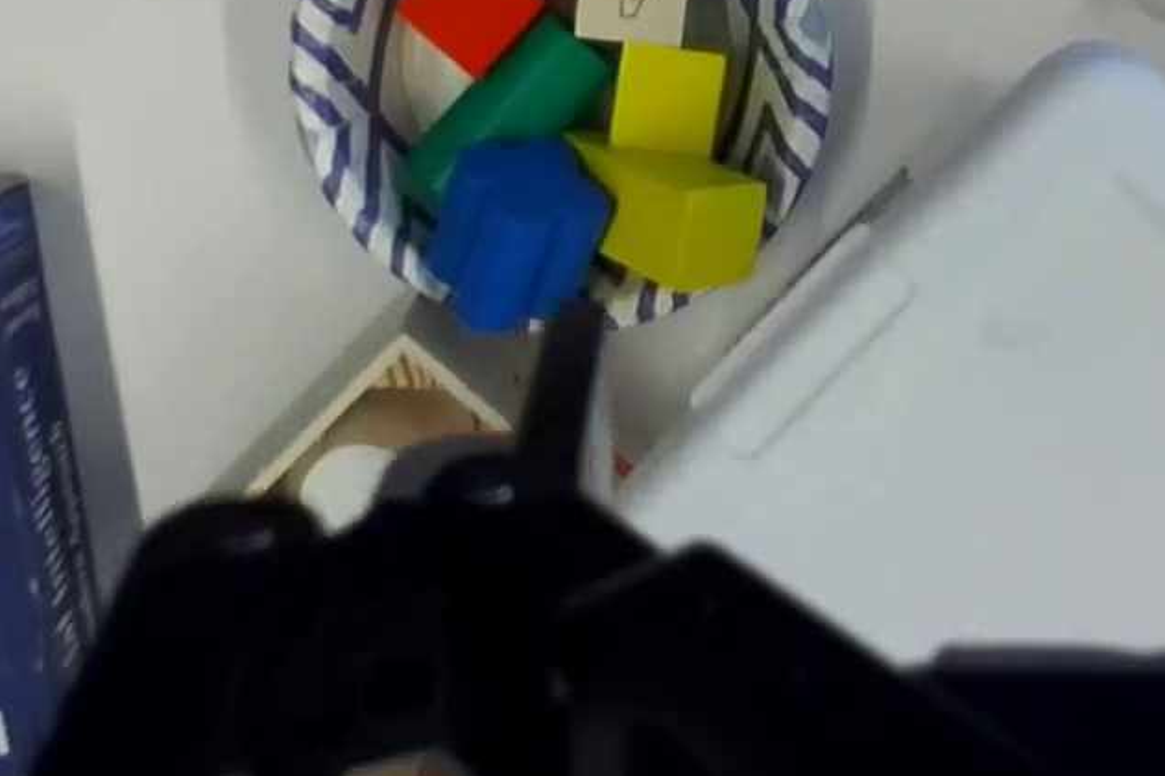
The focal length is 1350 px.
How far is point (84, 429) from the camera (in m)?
0.450
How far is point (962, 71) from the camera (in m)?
0.434
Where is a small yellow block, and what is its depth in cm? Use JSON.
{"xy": [669, 100], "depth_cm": 40.5}
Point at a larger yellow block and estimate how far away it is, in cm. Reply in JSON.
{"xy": [680, 215], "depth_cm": 38.8}
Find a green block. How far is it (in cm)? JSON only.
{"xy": [508, 106], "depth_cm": 40.0}
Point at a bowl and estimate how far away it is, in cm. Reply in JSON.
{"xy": [333, 56], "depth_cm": 38.9}
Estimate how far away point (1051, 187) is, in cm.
31.5
